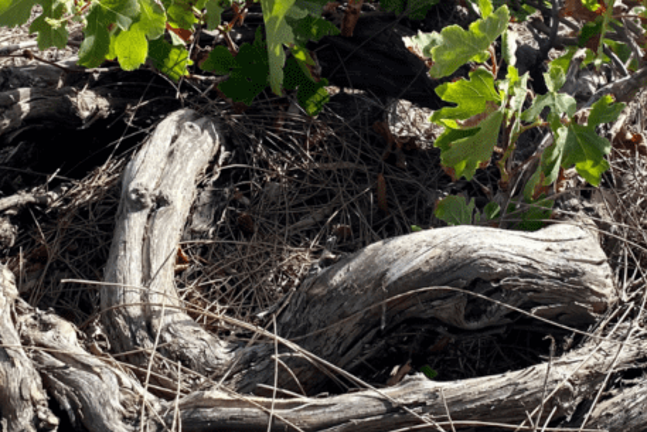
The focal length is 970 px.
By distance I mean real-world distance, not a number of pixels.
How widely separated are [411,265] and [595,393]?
1.53 feet

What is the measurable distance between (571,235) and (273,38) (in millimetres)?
791

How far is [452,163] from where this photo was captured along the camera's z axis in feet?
6.72

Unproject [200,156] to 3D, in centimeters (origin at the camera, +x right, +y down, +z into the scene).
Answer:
(-30, -15, 238)

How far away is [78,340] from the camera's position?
82.6 inches

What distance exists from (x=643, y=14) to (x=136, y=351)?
1376mm

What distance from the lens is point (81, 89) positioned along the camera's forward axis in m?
2.54

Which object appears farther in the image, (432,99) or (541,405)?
(432,99)

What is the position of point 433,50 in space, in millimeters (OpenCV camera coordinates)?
(229, -343, 1989)

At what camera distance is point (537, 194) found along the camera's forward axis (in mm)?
2303

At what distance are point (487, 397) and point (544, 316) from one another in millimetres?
246

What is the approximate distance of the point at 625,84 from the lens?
2.34 m

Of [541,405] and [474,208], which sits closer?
[541,405]

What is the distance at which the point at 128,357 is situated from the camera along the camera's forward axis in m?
2.08

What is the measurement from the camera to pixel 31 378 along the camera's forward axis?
199 cm

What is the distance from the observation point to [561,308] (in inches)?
83.6

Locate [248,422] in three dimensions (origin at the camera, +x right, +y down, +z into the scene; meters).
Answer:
(-0.15, 0.40, 1.96)

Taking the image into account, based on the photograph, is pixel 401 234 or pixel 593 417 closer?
pixel 593 417

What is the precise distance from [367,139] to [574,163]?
2.29 feet

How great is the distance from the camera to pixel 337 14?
8.52 ft

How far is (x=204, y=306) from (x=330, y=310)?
396 millimetres
